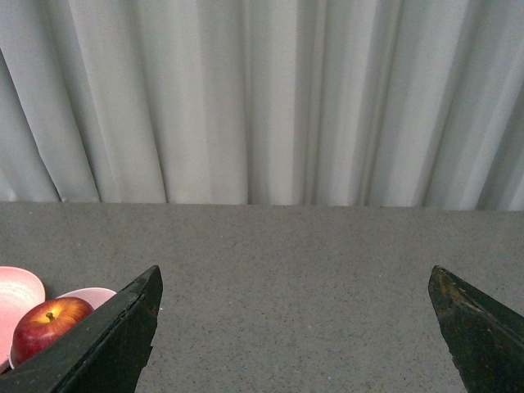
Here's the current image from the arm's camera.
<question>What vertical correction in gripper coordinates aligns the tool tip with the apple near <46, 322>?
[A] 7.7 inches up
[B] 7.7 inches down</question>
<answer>B</answer>
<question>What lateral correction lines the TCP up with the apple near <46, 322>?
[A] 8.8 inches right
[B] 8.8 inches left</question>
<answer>B</answer>
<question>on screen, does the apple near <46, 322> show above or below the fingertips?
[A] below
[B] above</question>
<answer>A</answer>
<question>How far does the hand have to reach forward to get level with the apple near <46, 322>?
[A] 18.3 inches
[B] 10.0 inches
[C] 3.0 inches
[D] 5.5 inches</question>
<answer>D</answer>
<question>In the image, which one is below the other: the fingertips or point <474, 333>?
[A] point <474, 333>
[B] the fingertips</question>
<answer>A</answer>
